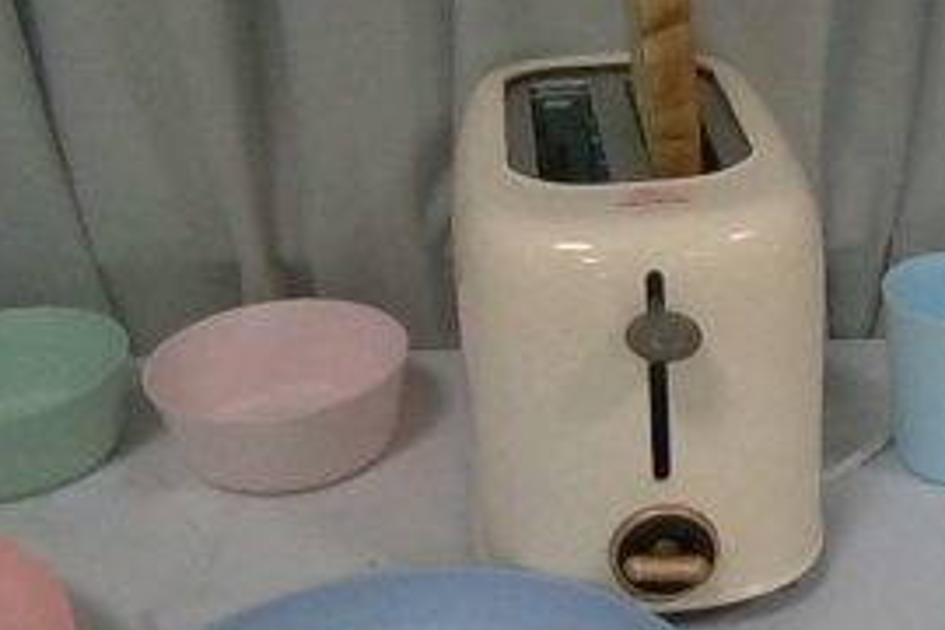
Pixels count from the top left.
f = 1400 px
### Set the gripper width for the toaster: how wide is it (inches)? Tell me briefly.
4.9 in, roughly.

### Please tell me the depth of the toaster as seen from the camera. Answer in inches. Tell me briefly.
17.7 in from the camera.

